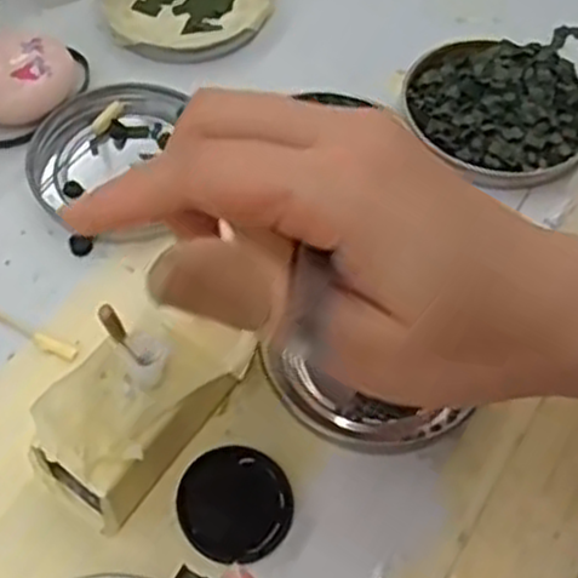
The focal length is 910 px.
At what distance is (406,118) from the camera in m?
0.384

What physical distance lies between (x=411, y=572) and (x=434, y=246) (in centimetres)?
11.8

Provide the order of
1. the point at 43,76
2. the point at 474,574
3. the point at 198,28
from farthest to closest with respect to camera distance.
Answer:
1. the point at 198,28
2. the point at 43,76
3. the point at 474,574

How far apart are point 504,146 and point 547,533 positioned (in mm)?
153

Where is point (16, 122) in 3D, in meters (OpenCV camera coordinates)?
(-0.116, -0.070, 0.375)

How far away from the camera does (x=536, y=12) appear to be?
1.429 feet

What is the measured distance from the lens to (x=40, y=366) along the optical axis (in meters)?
0.323

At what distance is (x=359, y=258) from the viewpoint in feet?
0.740

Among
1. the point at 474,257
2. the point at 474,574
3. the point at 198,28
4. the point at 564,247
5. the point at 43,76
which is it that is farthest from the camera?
the point at 198,28

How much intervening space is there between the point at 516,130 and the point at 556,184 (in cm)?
2.8

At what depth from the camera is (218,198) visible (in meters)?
0.227

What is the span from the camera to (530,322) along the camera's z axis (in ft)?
0.781

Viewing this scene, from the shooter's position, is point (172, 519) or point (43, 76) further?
point (43, 76)

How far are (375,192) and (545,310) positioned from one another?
0.180ft

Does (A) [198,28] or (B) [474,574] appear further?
(A) [198,28]

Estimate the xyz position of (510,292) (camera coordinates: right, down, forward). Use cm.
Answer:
(5.5, 0.0, 23.5)

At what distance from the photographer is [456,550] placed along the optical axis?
29.7cm

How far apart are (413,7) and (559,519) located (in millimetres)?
249

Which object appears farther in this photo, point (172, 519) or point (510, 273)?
point (172, 519)

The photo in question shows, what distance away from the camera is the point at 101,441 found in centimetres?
27.6

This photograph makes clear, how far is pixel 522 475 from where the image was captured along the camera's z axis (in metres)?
0.312

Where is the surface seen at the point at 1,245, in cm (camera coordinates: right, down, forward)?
(-11.3, -1.7, 35.1)

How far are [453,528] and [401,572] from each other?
21 millimetres
